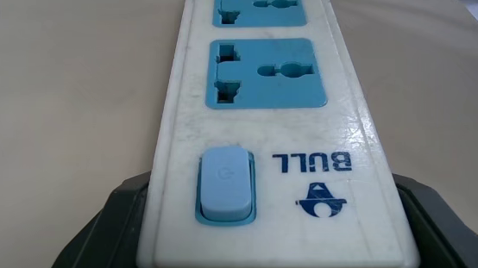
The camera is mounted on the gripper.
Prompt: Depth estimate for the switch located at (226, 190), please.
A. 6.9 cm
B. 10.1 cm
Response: A

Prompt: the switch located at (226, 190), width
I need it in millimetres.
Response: 10 mm.

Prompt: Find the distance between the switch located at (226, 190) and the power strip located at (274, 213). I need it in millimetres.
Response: 11 mm.

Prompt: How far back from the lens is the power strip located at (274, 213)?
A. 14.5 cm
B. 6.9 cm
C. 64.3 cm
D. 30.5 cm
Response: B

